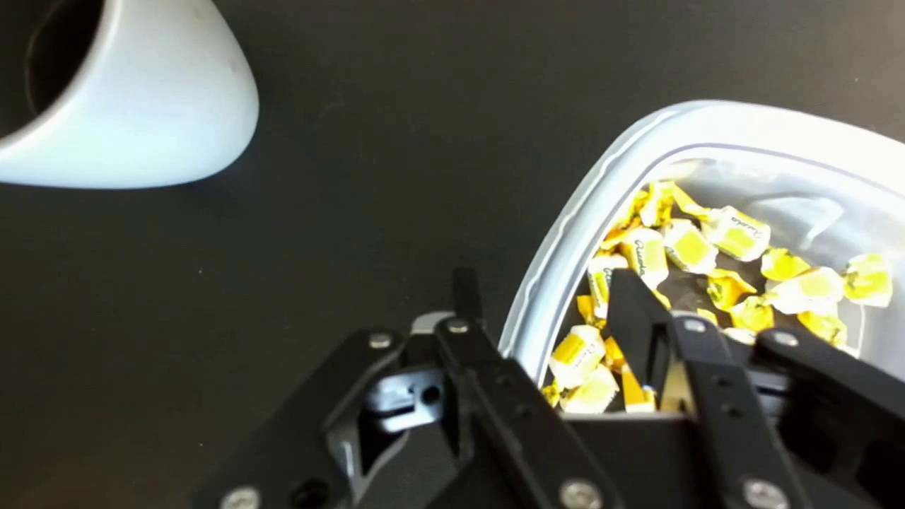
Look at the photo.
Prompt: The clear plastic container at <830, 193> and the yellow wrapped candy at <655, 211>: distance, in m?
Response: Close to 0.058 m.

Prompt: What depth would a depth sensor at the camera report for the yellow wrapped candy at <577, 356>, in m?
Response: I'd estimate 0.202 m.

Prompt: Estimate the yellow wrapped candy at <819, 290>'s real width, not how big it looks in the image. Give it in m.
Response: About 0.015 m.

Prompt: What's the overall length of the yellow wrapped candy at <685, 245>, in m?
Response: Probably 0.026 m.

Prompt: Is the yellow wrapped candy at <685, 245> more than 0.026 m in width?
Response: no

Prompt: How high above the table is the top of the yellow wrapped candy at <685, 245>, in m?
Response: Its top is 0.015 m up.

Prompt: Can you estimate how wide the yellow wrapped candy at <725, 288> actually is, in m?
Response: I'd estimate 0.014 m.

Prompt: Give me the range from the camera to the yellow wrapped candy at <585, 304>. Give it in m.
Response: About 0.213 m.

